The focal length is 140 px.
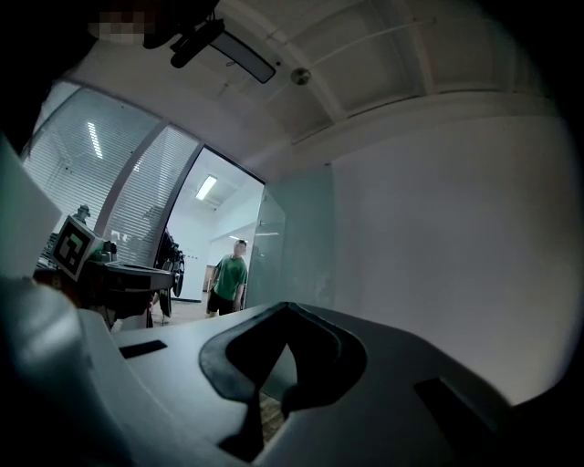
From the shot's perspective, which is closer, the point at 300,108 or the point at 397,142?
the point at 397,142

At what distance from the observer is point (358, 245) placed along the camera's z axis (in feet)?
3.371

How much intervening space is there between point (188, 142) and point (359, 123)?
226.8 cm

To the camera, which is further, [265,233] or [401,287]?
[265,233]

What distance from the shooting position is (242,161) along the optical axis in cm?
149.7

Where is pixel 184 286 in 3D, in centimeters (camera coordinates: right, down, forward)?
(-332.4, 168.7, 363.8)

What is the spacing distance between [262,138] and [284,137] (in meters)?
0.649

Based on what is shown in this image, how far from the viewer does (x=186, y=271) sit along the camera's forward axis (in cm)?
376.8

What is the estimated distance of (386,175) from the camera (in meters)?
1.015

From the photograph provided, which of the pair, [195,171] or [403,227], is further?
[195,171]

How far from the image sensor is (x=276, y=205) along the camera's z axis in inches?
61.52

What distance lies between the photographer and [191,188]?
3727mm

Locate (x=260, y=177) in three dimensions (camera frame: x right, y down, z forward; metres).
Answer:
(-0.365, -0.735, 1.685)

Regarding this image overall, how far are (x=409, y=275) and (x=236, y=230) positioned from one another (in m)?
3.276

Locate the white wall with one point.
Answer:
(456,246)

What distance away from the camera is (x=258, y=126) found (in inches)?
70.60

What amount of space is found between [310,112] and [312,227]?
7.182 feet

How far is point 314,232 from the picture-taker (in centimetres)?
117.3
